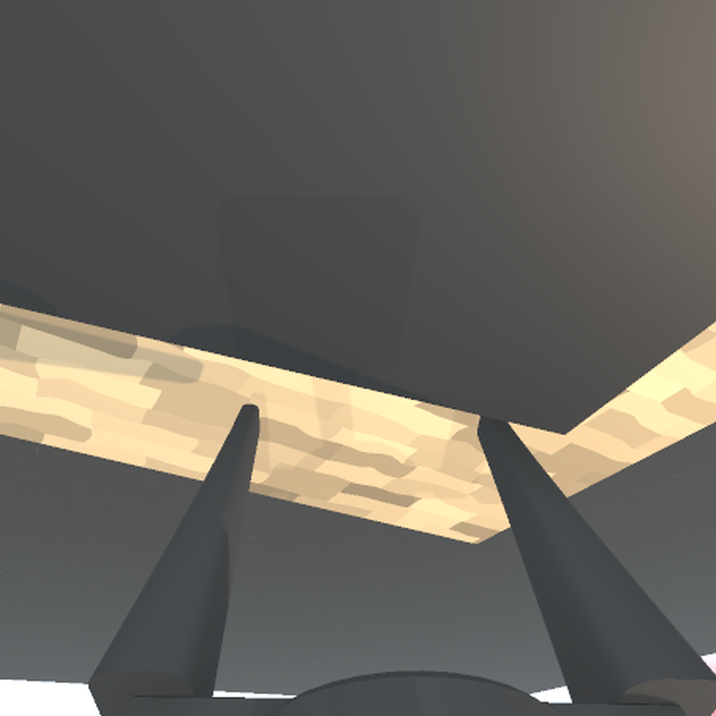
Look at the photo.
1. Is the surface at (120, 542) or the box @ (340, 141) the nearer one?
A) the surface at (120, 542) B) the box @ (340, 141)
B
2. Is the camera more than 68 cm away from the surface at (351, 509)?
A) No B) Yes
A
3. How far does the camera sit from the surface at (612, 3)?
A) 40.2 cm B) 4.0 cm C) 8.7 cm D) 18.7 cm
C
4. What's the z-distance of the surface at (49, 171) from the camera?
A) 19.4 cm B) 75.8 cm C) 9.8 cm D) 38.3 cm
C
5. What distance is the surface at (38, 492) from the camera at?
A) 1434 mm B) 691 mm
A
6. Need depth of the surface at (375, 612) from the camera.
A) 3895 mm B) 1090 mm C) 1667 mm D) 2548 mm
D
